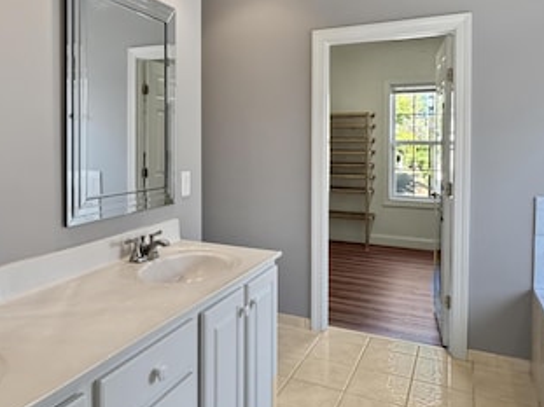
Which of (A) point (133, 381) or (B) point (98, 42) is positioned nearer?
(A) point (133, 381)

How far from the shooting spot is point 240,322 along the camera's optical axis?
5.61 ft

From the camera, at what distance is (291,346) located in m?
3.09

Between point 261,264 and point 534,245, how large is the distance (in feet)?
5.86

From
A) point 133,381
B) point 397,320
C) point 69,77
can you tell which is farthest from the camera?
point 397,320

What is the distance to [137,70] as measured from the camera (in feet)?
6.46

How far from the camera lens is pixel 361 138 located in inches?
237

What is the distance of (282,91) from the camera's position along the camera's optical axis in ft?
10.5

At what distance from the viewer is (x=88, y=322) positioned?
4.05 ft

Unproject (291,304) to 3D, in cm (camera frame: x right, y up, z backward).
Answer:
(11, -70, -338)

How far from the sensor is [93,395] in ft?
3.36

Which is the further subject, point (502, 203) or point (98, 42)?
point (502, 203)

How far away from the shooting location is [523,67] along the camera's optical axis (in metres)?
2.75

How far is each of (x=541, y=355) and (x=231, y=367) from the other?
1.77 meters

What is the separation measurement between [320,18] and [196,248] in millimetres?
1866

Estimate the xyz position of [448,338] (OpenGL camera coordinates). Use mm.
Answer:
(1063, -820, -3091)

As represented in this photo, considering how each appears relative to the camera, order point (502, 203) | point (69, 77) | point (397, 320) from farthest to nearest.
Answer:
point (397, 320) → point (502, 203) → point (69, 77)

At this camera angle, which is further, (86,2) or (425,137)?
(425,137)

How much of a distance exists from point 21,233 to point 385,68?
5.25m

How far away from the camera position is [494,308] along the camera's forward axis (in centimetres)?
294

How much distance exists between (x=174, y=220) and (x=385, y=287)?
8.96 ft

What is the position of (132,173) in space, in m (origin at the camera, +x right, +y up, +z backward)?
(-0.61, 0.13, -1.96)

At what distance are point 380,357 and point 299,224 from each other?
0.95 m
